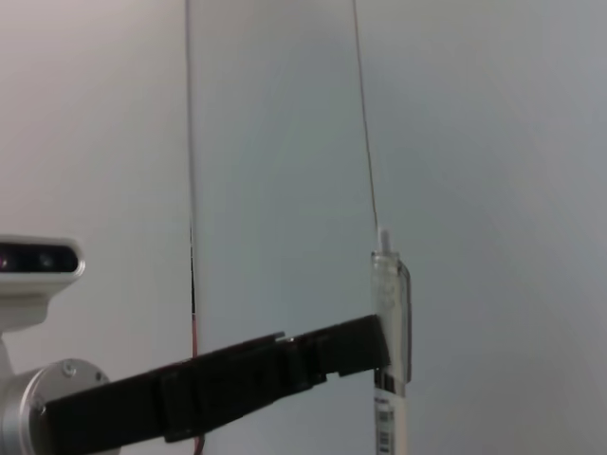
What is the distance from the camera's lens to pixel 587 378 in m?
0.436

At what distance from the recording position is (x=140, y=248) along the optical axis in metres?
0.855

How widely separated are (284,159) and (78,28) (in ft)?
1.259

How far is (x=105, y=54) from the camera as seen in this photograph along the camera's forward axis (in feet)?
2.862

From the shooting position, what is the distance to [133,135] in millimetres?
877

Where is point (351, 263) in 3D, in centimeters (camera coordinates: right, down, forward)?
(4.6, 3.8, 63.9)

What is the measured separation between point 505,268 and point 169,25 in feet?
2.318

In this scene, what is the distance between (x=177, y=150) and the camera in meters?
0.917

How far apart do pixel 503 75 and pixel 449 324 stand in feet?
0.748

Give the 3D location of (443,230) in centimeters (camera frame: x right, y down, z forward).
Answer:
(12.6, 0.2, 54.3)

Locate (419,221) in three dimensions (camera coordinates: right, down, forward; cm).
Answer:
(10.8, -0.7, 56.5)

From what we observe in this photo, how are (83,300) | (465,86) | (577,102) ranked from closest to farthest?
1. (577,102)
2. (465,86)
3. (83,300)

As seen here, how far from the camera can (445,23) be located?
55.7 cm

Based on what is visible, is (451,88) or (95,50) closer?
(451,88)

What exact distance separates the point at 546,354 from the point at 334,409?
270 mm

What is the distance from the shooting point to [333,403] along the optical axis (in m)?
0.652

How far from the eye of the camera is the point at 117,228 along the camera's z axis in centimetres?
83.8

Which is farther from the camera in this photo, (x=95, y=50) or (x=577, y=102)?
(x=95, y=50)

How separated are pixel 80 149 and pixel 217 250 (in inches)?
9.52

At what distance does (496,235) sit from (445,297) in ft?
0.255

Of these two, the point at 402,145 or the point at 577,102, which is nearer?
the point at 577,102

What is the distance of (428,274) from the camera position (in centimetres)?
55.5

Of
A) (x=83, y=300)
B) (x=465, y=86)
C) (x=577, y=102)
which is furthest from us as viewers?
(x=83, y=300)
